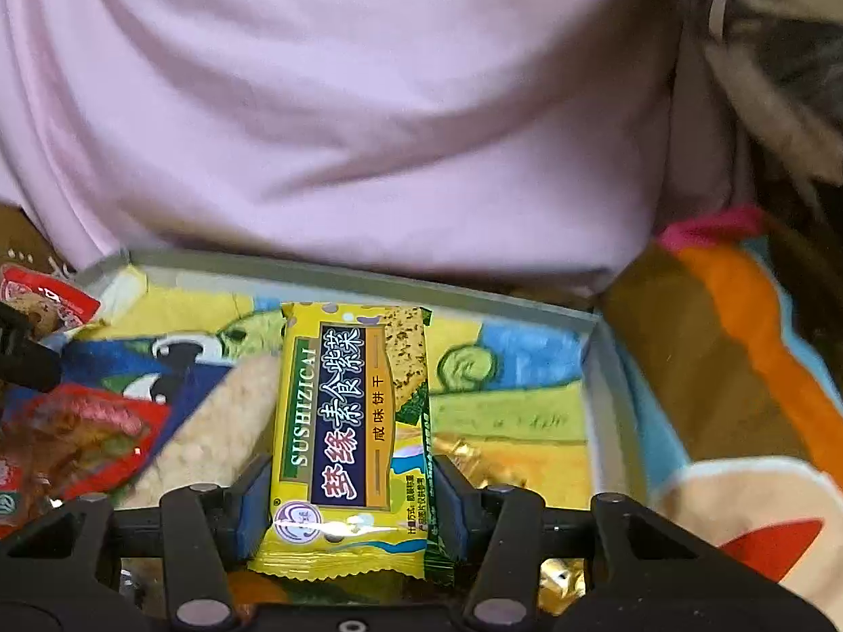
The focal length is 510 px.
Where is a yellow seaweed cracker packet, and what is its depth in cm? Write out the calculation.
Pixel: (352, 469)
Edge pixels: (274, 439), (428, 446)
Size in the image = sqrt((428 - 274)^2 + (446 - 439)^2) = 154 px
Physical size: about 4.3 cm
Depth = focal length * physical size / size in the image = 510 * 4.3 / 154 = 14.2 cm
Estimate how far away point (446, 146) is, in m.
0.347
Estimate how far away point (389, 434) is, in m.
0.142
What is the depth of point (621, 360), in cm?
25.6
